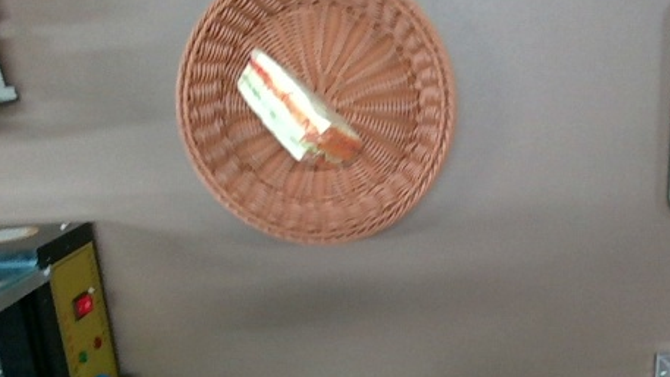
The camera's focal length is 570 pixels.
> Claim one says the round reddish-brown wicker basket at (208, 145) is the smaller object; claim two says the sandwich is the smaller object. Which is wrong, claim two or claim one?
Claim one
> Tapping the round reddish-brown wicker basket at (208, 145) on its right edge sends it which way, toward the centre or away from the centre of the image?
Away from the centre
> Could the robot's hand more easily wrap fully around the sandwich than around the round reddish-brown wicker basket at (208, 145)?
Yes
